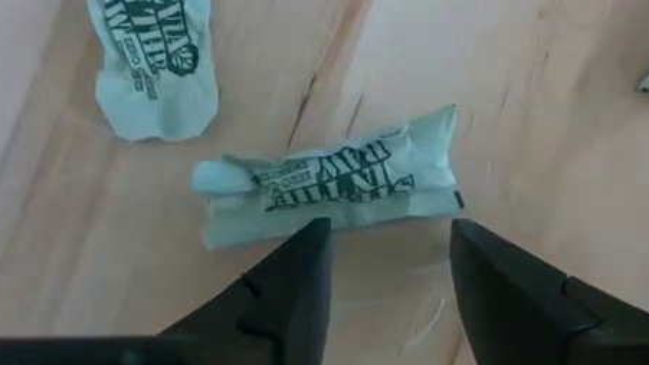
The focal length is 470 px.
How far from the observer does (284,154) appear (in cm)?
11.1

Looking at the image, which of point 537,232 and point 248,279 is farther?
point 537,232

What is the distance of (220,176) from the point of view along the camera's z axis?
107mm

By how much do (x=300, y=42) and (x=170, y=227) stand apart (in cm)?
5.3

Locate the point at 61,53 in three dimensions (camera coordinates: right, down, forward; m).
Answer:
(-0.062, -0.030, 0.113)

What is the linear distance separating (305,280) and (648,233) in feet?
0.292

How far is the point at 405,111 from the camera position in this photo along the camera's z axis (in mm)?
112

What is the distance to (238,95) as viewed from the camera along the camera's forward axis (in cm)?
11.2

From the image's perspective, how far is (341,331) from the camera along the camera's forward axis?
10.9 centimetres

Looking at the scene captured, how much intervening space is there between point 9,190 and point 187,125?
0.044 metres

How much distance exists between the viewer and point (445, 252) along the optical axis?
0.110 meters

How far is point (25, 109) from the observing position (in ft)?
0.368

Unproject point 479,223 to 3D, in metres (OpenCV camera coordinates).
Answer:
(0.037, 0.010, 0.110)

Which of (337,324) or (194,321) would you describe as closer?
(194,321)

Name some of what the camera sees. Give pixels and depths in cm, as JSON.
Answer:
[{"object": "crumpled sachet", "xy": [330, 178], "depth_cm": 10.3}]

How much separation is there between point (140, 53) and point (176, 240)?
0.043 metres

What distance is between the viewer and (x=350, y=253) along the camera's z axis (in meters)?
0.109
